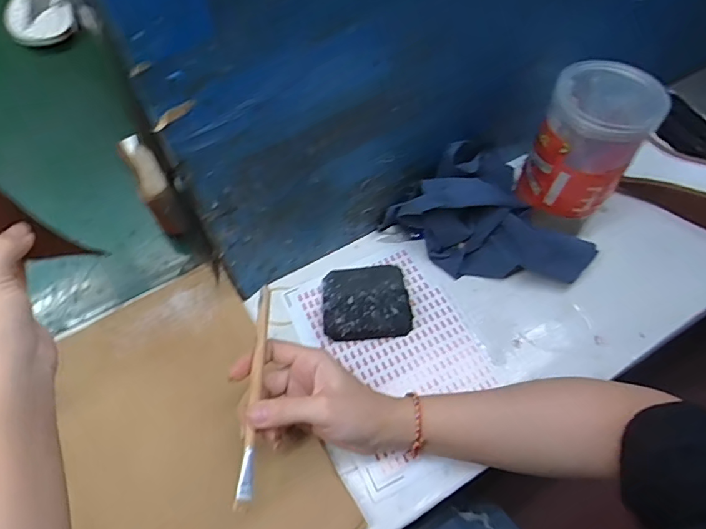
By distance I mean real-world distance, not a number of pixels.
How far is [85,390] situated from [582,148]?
48.1cm

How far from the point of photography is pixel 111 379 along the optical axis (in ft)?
1.407

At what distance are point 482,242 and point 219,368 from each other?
0.917 ft

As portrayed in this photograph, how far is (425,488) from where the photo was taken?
393 millimetres

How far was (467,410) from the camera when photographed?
0.381m

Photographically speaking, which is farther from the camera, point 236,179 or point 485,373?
point 485,373

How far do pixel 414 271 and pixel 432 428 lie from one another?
169 mm

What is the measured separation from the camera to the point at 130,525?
374 millimetres

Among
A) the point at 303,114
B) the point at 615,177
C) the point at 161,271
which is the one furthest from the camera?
the point at 161,271

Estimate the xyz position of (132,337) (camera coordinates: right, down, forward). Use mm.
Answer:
(-208, 69, 453)

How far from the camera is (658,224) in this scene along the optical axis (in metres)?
0.535

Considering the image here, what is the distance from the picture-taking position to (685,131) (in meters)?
0.581

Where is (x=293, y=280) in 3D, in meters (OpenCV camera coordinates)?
(-0.061, 0.016, 0.497)

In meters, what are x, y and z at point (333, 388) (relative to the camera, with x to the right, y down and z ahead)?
(-0.015, 0.092, 0.358)

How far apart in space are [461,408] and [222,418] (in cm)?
20.0

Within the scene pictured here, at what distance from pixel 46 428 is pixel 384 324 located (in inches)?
10.42

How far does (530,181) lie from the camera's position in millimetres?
459

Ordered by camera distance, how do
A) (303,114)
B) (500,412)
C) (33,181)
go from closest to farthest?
(303,114)
(500,412)
(33,181)

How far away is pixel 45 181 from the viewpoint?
0.729 m

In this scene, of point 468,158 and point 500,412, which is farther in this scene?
point 468,158

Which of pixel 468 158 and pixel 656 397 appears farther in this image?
pixel 468 158

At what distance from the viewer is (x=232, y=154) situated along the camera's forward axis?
0.330 m

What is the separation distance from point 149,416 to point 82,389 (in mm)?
67
